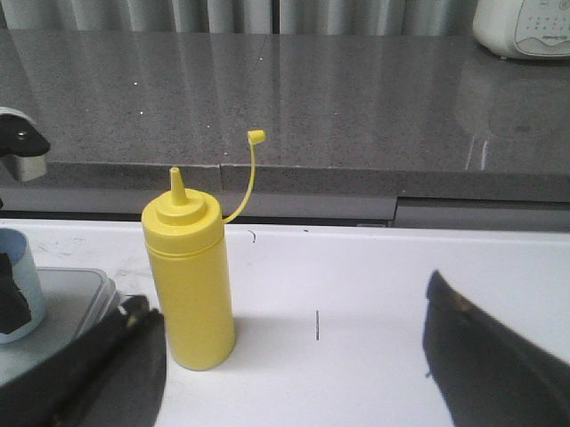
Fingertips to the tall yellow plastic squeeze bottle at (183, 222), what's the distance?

~22.1 cm

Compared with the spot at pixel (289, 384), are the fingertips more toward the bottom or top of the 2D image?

top

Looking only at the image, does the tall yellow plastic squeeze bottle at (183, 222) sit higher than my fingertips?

yes

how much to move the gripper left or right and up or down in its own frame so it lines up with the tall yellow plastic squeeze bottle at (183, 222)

left by 7.8 cm; down by 5.6 cm

